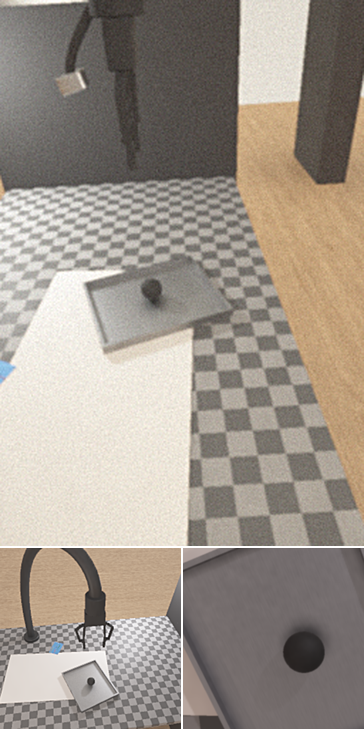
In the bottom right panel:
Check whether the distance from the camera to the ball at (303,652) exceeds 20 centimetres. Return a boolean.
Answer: true
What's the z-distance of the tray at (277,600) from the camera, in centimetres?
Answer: 36.0
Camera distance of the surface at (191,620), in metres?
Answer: 0.374
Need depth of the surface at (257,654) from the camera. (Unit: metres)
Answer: 0.372
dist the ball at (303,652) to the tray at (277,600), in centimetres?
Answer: 6.4
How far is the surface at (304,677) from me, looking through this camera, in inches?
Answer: 14.6
